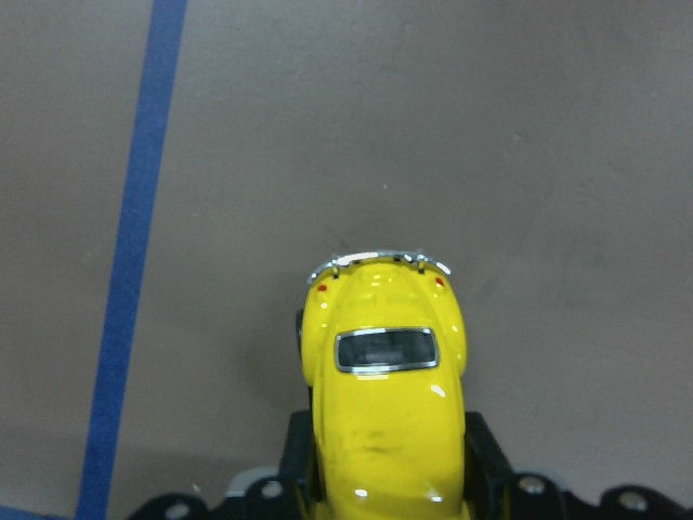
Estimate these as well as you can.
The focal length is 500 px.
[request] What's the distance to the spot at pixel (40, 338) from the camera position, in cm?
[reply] 16.3 cm
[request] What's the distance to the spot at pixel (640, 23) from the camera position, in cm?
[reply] 15.4 cm
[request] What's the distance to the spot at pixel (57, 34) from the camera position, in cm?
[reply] 15.4 cm
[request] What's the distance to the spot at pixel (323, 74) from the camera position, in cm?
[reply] 15.5 cm
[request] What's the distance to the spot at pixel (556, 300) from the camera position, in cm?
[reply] 16.3 cm
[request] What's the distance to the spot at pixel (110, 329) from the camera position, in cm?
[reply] 16.3 cm
